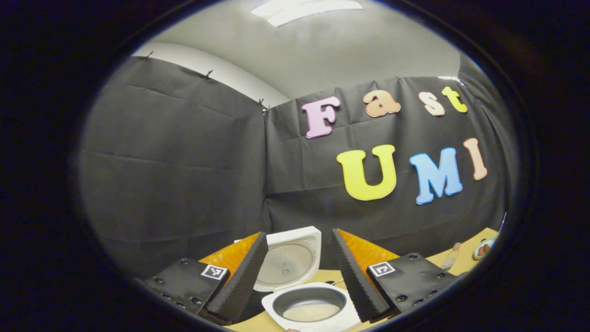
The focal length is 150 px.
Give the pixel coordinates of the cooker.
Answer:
(309, 309)

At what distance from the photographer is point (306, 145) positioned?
3.325 ft

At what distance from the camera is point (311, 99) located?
1110 millimetres

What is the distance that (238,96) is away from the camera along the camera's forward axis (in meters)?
1.05

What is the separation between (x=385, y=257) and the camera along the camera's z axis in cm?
7.3

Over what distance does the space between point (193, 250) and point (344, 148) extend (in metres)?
1.09

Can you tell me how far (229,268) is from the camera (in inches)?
2.74

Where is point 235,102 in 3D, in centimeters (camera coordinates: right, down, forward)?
(-49.1, -59.1, 100.8)

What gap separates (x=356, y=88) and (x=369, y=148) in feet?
1.92

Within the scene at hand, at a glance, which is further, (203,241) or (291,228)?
(291,228)

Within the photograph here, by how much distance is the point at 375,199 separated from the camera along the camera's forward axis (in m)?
0.70

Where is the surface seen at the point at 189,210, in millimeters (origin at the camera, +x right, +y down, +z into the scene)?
(-531, 244, 559)

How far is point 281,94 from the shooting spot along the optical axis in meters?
2.78

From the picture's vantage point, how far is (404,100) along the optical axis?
70.3cm

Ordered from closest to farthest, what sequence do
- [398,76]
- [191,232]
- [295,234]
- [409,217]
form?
[295,234], [191,232], [409,217], [398,76]

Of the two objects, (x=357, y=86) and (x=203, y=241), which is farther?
(x=357, y=86)

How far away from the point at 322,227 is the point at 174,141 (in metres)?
0.99

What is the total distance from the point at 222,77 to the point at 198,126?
1477 mm
